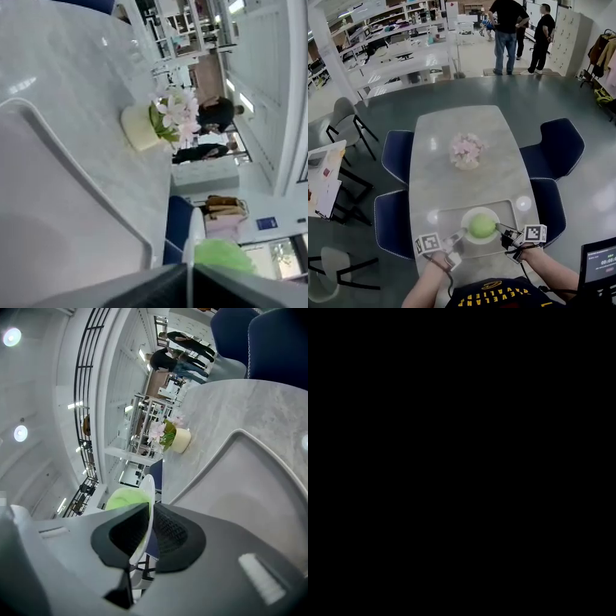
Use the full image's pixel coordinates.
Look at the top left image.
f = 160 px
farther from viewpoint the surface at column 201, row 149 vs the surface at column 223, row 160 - The surface at column 223, row 160.
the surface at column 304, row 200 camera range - 2.87 m.
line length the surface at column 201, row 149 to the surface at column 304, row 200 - 2.97 m.
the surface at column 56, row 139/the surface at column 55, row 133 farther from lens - The surface at column 55, row 133.
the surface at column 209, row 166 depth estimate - 4.33 m.
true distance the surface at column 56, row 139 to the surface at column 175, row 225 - 0.85 m.
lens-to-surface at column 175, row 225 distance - 0.89 m.
